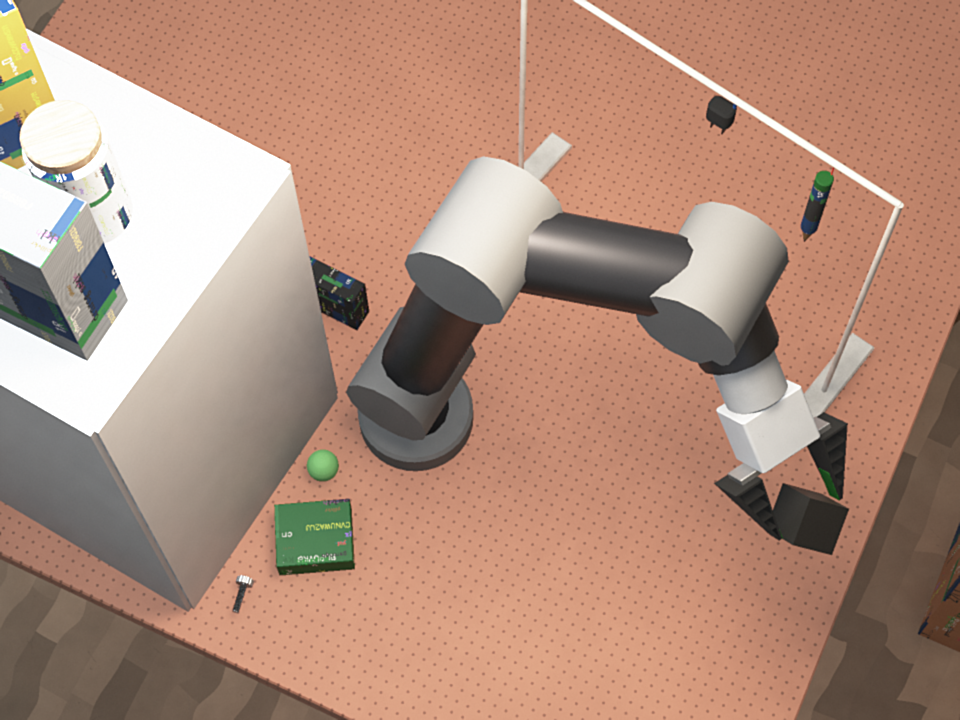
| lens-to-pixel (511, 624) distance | 1.84 meters. |
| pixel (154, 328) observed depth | 1.45 meters. |
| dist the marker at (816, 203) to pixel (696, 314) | 0.25 meters. |
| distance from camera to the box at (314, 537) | 1.85 meters. |
